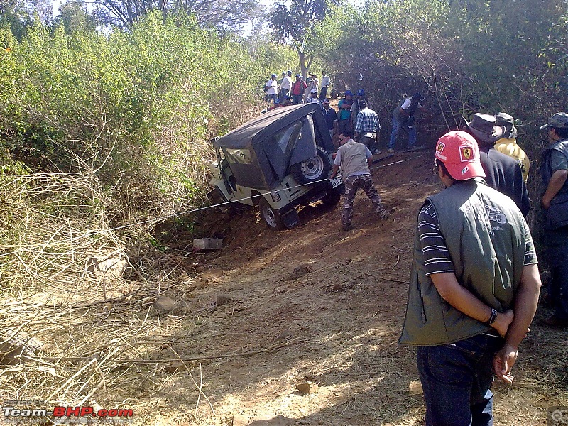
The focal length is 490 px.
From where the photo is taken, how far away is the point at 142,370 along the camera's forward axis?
4.25m

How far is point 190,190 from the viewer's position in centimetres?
962

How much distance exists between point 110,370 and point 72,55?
8.62m

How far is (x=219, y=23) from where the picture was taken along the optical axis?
30.4 meters

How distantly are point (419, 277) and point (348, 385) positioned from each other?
5.90ft

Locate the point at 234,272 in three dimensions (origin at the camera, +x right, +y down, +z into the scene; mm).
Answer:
(-790, 961, 7828)

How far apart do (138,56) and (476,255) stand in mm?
9612

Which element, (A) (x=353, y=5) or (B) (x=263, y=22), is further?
(B) (x=263, y=22)

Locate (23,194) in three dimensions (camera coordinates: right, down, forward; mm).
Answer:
(-3328, -241, 6250)

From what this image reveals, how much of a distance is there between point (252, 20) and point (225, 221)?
24.8m

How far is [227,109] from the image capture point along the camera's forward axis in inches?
508

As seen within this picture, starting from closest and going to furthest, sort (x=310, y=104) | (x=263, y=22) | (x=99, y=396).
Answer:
1. (x=99, y=396)
2. (x=310, y=104)
3. (x=263, y=22)

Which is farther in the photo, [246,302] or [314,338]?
[246,302]

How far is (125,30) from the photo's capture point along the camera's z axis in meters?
20.7

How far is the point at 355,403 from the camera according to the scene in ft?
11.2

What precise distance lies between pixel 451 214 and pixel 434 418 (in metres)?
0.89

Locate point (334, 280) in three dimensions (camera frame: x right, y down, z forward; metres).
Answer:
(0.61, 0.83, 5.99)

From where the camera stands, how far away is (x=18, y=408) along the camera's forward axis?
3.45 m

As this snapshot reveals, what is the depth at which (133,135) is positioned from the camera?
29.6 ft

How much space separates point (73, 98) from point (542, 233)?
7910 mm

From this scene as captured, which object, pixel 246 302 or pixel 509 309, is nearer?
pixel 509 309

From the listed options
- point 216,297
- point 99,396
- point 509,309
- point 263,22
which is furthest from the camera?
point 263,22

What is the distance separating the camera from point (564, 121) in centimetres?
406
